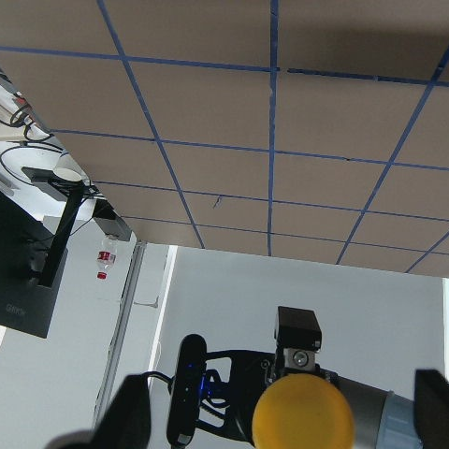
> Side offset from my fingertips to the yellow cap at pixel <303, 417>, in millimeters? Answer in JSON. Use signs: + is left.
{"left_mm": -21}
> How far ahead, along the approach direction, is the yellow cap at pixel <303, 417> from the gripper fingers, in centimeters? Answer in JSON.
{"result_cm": 9.0}
